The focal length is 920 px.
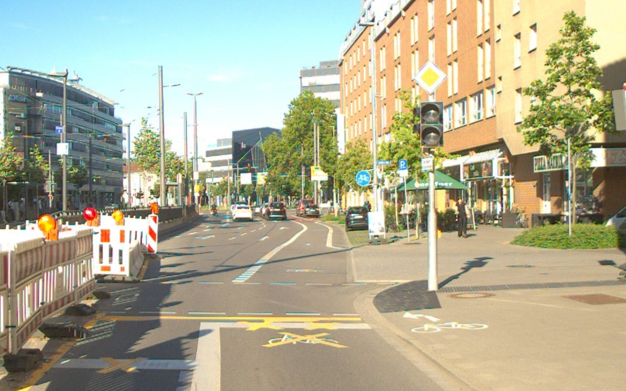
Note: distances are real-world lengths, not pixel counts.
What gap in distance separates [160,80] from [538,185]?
24.3 m

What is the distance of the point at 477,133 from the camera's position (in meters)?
59.1

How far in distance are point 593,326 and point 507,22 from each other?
41.5 meters

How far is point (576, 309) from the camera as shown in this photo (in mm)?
12103

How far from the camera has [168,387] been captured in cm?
764

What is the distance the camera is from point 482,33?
57.3 metres

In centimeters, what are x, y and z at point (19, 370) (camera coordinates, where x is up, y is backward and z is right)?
(-151, -808, -265)

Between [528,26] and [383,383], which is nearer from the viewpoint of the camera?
[383,383]

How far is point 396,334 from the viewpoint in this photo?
36.6ft

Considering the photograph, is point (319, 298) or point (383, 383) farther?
point (319, 298)

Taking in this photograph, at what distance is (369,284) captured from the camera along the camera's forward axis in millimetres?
18030

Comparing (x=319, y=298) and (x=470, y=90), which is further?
(x=470, y=90)

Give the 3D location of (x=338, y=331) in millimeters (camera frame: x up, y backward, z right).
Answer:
(-1588, -11320, 312)

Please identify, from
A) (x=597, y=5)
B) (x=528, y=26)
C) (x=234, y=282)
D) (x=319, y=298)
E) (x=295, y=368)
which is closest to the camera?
(x=295, y=368)

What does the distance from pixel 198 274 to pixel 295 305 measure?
6.30 m

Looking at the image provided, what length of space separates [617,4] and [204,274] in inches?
1049

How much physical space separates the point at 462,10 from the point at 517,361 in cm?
5557

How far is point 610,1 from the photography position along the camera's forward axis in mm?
39873

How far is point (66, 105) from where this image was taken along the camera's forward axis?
25065 mm

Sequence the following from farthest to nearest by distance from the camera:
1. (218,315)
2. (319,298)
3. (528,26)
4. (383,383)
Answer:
(528,26)
(319,298)
(218,315)
(383,383)

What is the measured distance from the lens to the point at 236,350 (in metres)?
9.64

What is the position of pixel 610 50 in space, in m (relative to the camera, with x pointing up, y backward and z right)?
(5.85, -39.84, 12.54)

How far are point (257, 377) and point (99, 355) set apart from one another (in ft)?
6.20
